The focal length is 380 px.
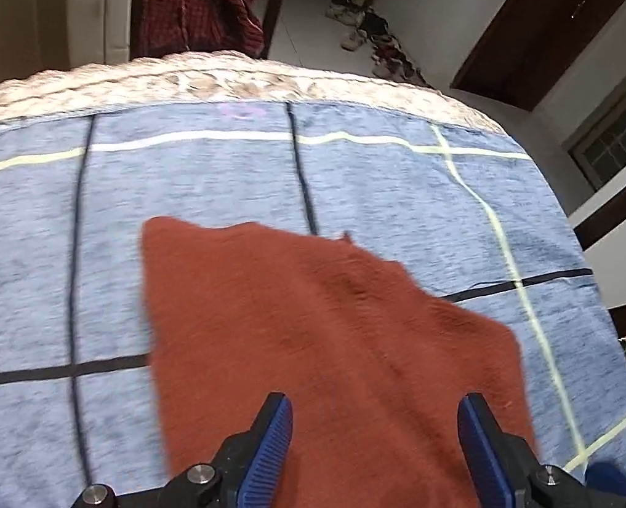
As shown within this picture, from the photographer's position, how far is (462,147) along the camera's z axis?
35.5 centimetres

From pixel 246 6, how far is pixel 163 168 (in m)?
0.77

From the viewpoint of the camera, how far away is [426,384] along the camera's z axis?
177 mm

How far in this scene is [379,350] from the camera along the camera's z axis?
0.18 meters

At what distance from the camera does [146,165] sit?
24.1 centimetres

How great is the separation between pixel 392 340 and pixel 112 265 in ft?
0.55

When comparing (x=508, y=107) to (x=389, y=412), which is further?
(x=508, y=107)

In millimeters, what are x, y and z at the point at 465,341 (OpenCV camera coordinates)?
(87, 49, 200)

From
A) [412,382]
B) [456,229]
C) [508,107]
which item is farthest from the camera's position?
[508,107]

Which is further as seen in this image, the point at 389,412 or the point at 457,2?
the point at 457,2

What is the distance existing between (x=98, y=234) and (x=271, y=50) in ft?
6.09

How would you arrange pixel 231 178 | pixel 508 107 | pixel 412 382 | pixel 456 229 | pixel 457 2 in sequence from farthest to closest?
pixel 508 107
pixel 457 2
pixel 456 229
pixel 231 178
pixel 412 382

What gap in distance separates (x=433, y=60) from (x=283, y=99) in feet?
7.05

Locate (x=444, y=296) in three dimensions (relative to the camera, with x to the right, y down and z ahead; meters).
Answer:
(0.092, 0.029, 0.255)

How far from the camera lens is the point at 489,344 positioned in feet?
0.66

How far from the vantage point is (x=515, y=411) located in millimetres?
177

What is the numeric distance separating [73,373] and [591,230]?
0.60m

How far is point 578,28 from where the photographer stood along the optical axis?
164.6cm

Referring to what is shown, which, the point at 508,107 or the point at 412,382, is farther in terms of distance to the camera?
the point at 508,107

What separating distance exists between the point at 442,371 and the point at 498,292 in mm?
119

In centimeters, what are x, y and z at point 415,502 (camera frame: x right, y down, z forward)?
(4.5, 11.6, 14.4)

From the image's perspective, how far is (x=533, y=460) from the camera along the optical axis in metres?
0.07

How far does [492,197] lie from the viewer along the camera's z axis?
12.76 inches
